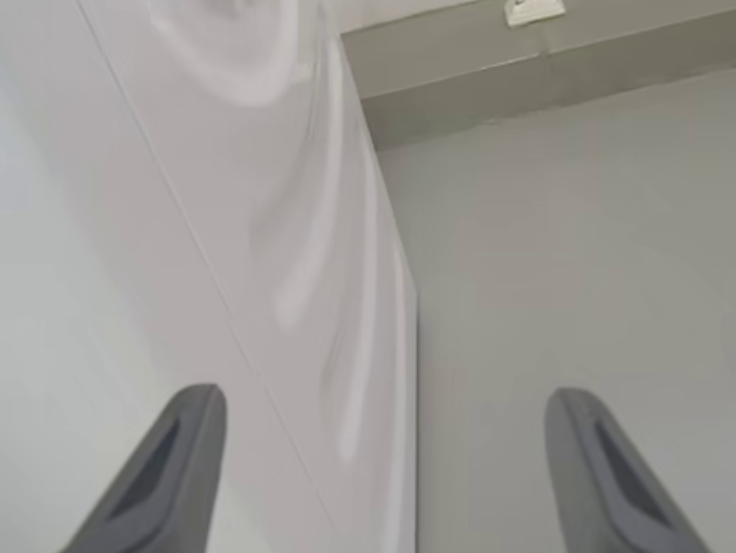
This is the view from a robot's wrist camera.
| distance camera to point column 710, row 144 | 89 centimetres |
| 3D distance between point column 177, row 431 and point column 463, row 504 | 52 centimetres |
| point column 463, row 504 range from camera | 59 centimetres |
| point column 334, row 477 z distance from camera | 39 centimetres |
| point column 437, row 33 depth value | 118 centimetres |
